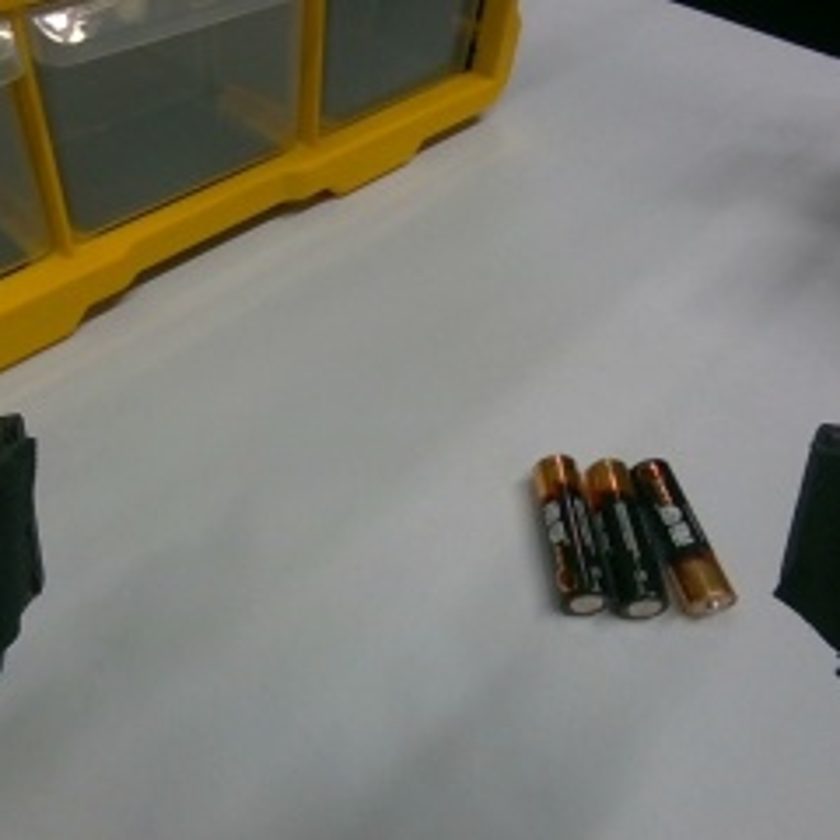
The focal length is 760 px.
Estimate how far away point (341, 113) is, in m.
0.34
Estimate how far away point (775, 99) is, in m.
0.46
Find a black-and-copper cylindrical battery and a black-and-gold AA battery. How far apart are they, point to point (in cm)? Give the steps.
Black-and-copper cylindrical battery: at (635, 579), depth ≈ 21.1 cm
Black-and-gold AA battery: at (677, 533), depth ≈ 22.2 cm
Gap across the image ≈ 2.0 cm
Depth gap = 22.2 − 21.1 = 1.1 cm
Straight-line distance = √(gap across the image² + depth gap²) = √(2.0² + 1.1²) = 2.3 cm
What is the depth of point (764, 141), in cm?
41.9
